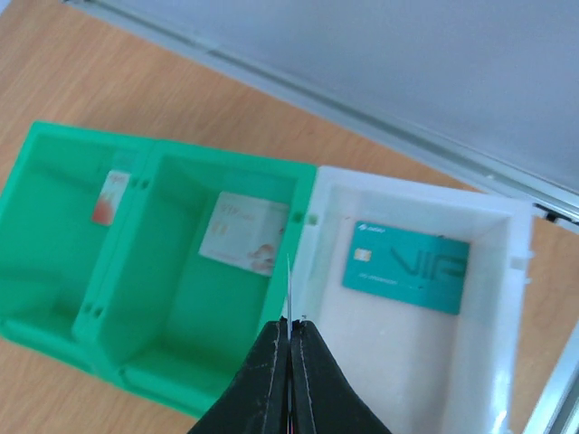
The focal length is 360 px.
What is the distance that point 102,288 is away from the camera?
229mm

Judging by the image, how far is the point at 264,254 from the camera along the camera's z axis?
28.9 cm

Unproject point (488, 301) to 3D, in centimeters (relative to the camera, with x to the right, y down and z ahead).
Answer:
(11.3, 4.9, 19.7)

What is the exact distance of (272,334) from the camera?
0.084 metres

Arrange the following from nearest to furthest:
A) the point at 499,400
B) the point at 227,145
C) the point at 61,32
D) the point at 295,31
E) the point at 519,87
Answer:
1. the point at 499,400
2. the point at 519,87
3. the point at 295,31
4. the point at 227,145
5. the point at 61,32

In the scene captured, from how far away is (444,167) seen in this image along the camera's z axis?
32.1cm

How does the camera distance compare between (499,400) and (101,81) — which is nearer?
(499,400)

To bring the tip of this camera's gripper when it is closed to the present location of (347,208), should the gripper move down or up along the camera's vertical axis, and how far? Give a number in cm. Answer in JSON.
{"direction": "up", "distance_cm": 3.8}

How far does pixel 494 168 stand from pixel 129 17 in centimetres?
43.9

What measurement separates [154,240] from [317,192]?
0.411 ft

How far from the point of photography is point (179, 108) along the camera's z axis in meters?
0.356

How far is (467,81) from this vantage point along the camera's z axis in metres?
0.247

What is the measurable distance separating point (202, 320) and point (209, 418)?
24.8cm

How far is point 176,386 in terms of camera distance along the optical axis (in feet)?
0.779

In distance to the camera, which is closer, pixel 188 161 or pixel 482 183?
pixel 188 161

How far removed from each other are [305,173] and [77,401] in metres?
0.275

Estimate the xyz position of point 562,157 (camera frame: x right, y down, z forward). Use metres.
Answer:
(0.208, -0.043, 0.266)

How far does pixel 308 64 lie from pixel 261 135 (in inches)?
3.23

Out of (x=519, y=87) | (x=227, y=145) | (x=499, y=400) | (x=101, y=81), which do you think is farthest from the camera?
(x=101, y=81)

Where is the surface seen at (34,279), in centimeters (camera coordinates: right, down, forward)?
(-21.7, 5.6, 30.3)

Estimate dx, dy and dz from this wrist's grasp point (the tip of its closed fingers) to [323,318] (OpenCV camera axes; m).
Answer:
(0.027, 0.045, 0.173)

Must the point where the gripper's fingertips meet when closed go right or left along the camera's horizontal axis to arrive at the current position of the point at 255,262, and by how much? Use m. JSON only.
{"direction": "left", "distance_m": 0.026}

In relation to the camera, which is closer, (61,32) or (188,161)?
(188,161)

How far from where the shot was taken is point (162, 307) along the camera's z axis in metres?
0.283

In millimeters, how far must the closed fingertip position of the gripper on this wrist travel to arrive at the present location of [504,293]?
140

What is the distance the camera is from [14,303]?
0.947ft

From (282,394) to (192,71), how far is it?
36.5 centimetres
